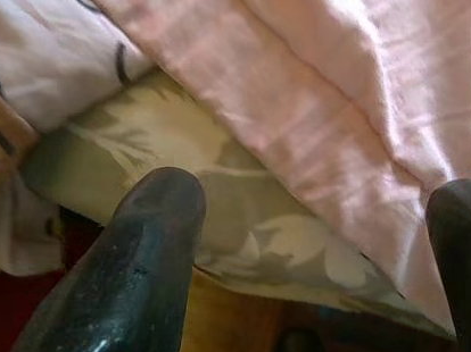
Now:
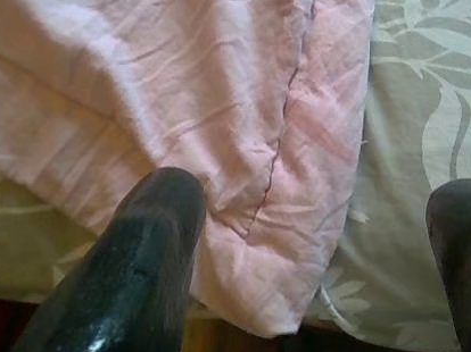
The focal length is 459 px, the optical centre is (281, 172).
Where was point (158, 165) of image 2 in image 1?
[396, 154]
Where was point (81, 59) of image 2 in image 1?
[350, 37]
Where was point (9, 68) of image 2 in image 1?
[266, 33]
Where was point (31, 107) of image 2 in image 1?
[278, 74]
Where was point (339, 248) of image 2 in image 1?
out of view
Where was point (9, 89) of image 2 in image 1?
[261, 53]
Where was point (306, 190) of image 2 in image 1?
out of view
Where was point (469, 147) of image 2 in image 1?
out of view
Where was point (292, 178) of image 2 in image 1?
out of view
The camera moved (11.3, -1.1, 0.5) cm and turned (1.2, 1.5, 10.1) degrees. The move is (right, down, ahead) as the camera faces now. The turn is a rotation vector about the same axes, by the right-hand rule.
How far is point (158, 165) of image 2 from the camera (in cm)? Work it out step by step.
Same point in image 1: (396, 154)
Lens distortion: small
Without the rotation = (396, 154) rotated by (-1.2, -1.5, -10.1) degrees = (379, 145)
Disparity in x = 379 - 158 = 221 px
Pixels from centre = 379 - 281 = 98 px
Depth = (focal length * move right - pixels from centre * move ahead) / disparity = (459 * 11.3 - 98 * 0.5) / 221 = (5186.7 - 49) / 221 = 5137.7 / 221 = 23.2 cm
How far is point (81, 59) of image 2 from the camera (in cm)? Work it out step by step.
Same point in image 1: (350, 37)
Lens distortion: small
Without the rotation = (350, 37) rotated by (-1.2, -1.5, -10.1) degrees = (314, 39)
Disparity in x = 314 - 81 = 233 px
Pixels from centre = 314 - 281 = 33 px
Depth = (focal length * move right - pixels from centre * move ahead) / disparity = (459 * 11.3 - 33 * 0.5) / 233 = (5186.7 - 16.5) / 233 = 5170.2 / 233 = 22.2 cm
